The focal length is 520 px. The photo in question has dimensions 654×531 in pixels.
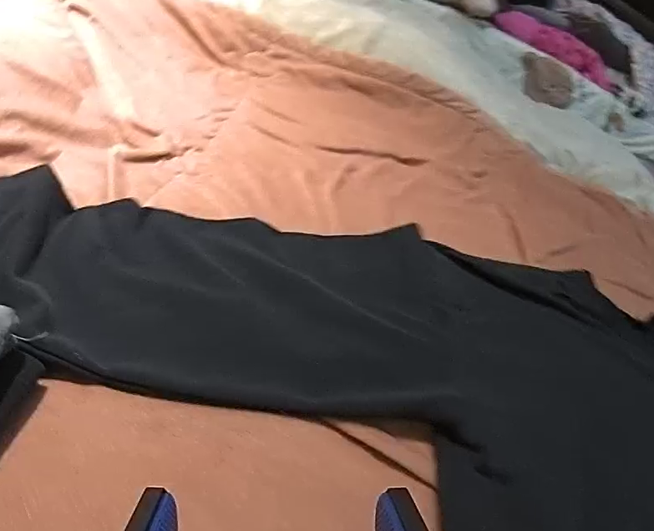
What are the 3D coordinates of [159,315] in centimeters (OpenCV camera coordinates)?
(-10.3, 2.9, 30.5)

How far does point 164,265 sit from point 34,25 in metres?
0.393

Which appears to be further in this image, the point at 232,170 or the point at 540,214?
the point at 540,214

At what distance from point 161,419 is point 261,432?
54 millimetres

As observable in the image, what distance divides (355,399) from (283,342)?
59mm

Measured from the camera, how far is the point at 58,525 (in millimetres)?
182

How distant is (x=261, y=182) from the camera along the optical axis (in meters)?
0.510

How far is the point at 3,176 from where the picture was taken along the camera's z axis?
34.7cm

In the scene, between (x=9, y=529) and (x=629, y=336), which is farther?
(x=629, y=336)

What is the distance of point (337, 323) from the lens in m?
0.351

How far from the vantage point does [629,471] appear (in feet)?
1.060

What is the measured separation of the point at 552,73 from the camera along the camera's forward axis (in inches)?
55.22

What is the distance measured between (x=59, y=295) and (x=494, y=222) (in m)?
0.515

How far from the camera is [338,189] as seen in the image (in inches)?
21.77

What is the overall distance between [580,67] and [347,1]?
917 mm

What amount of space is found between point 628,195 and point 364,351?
0.855m

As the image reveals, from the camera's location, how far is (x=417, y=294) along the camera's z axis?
1.350 ft

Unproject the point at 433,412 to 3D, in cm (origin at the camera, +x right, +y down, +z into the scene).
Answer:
(6.7, 8.8, 30.3)

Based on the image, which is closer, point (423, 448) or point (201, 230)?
point (423, 448)

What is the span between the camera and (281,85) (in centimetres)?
75.2

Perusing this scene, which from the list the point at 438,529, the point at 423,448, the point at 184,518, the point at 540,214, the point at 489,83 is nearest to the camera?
the point at 184,518

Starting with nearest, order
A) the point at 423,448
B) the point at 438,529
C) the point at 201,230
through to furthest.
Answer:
1. the point at 438,529
2. the point at 423,448
3. the point at 201,230

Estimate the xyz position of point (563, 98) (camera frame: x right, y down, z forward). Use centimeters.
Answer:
(73.0, -53.9, 142.2)
